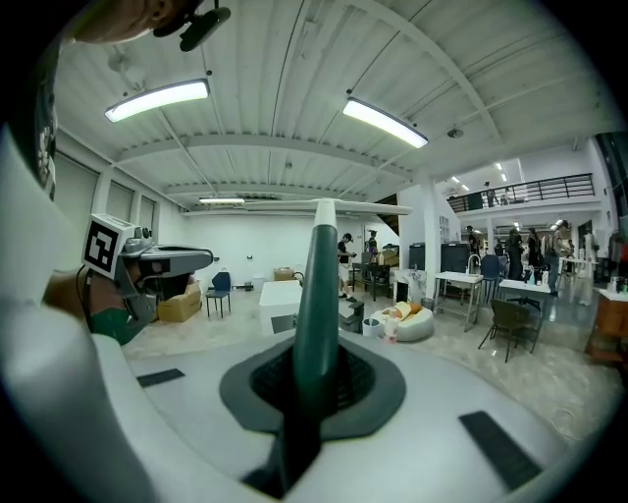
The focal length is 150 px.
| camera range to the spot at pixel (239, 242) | 4.64 m |
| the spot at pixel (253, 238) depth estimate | 4.78 m |
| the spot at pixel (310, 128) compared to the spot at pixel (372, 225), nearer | the spot at pixel (310, 128) |
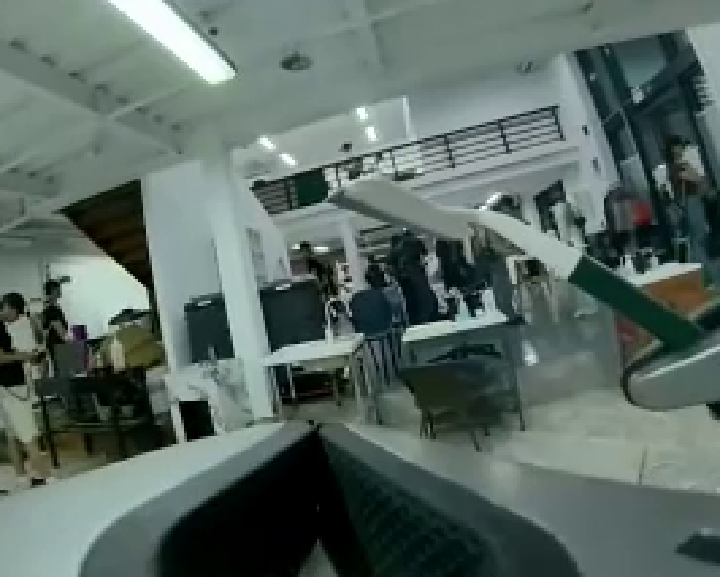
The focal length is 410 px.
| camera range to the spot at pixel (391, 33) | 2.69 m |
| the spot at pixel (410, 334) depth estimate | 3.03 m |
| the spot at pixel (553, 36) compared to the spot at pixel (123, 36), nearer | the spot at pixel (123, 36) |
